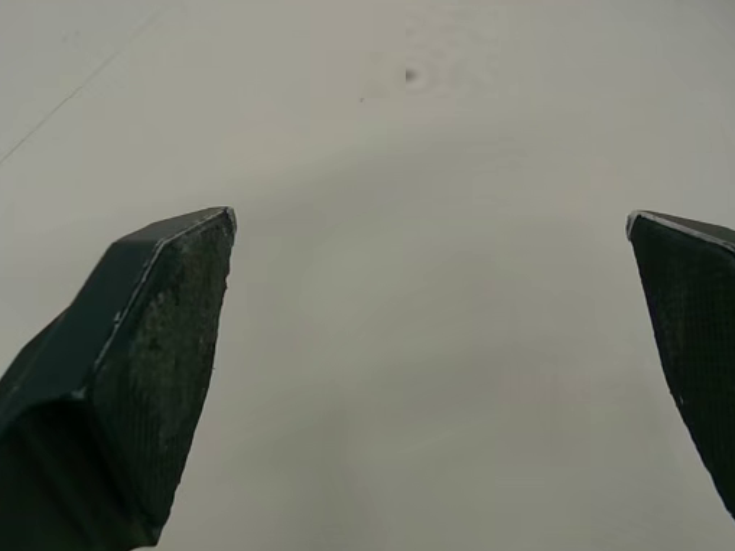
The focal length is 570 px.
How far apart, point to point, are the surface at (676, 310) and the surface at (651, 296)? Use a full sentence.
Answer: The 3D distance between the surface at (676, 310) and the surface at (651, 296) comes to 0.9 cm.
How far away does the surface at (651, 296) sit from the point where this was shot? Use a full sentence.
Answer: The z-distance from the camera to the surface at (651, 296) is 9.0 cm.
Which one's nearer, the surface at (728, 235) or the surface at (218, 287)? Use a full sentence.
Answer: Between the surface at (728, 235) and the surface at (218, 287), the one more in the foreground is the surface at (728, 235).
Quick one: depth of the surface at (729, 440)? Use a full sentence.
Answer: The surface at (729, 440) lies at roughly 6.9 cm from the camera.
Distance of the surface at (676, 310) from the lens? Use a full sentence.
Answer: The z-distance from the camera to the surface at (676, 310) is 8.2 cm.
What depth does the camera see the surface at (727, 274) at? Use a full sentence.
Answer: Measured from the camera, the surface at (727, 274) is 6.8 cm away.
i need the depth for the surface at (670, 289)
Use a full sentence.
Answer: The image puts the surface at (670, 289) at a depth of 8.4 cm.
Estimate how far the surface at (728, 235) lies from the surface at (218, 287) in the physical scene. Use a full sentence.
Answer: The estimated distance from the surface at (728, 235) to the surface at (218, 287) is 7.7 cm.
